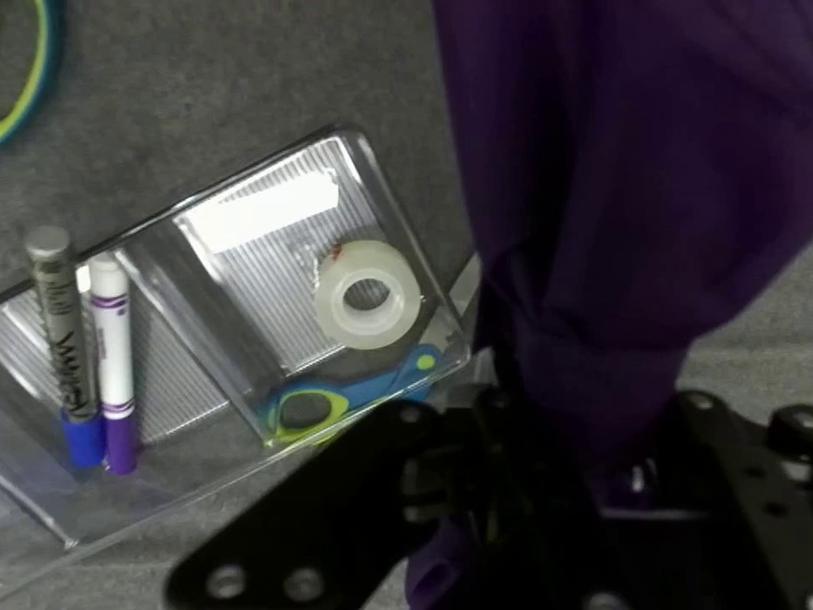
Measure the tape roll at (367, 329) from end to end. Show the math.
True span ≈ 5.5 cm
Endpoints: (367, 241), (367, 349)
Span in pixels = 349 - 241 = 108 px
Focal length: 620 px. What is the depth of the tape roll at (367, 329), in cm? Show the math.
Distance from the camera = focal length · true span / span in pixels = 620 · 5.5 / 108 = 31.6 cm
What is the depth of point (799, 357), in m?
0.423
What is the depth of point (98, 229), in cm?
29.3
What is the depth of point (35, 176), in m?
0.277
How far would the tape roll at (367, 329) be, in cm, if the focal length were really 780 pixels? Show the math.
Distance from the camera = focal length · true span / span in pixels = 780 · 5.5 / 108 = 39.7 cm
